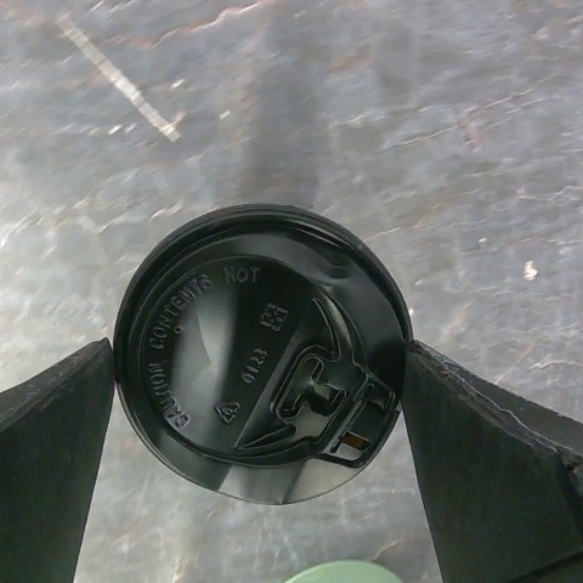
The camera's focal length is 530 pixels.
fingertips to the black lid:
11 millimetres
